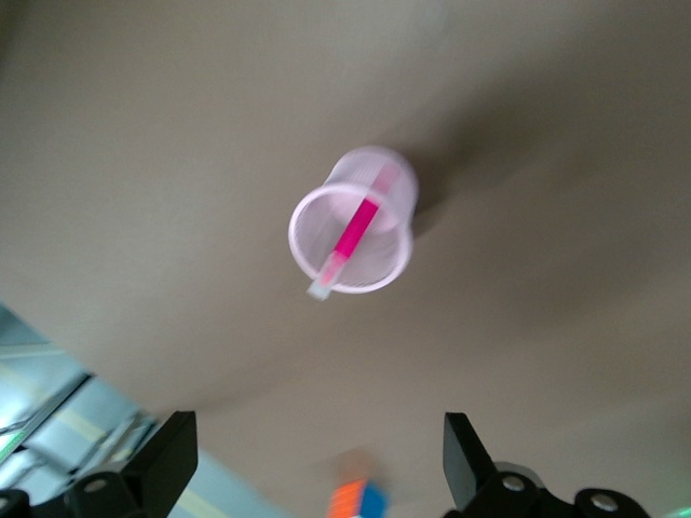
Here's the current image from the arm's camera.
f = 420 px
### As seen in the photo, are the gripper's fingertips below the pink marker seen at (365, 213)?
yes

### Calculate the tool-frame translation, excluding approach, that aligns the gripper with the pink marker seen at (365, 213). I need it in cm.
right: 2.4 centimetres / up: 8.7 centimetres

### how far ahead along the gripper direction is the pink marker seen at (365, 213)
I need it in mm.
186 millimetres

